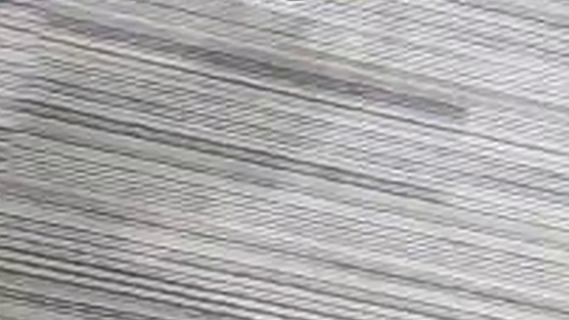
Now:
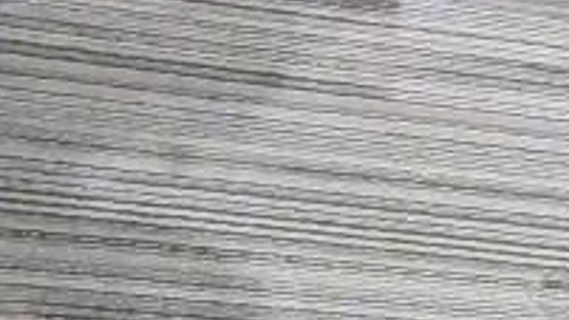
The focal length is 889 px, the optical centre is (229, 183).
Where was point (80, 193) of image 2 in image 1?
[128, 270]
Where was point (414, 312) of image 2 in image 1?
out of view
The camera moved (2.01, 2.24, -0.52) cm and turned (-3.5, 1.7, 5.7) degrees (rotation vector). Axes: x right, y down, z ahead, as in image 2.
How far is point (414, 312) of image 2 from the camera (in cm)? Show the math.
Same point in image 1: out of view, so can't triangulate
Depth: about 62.4 cm
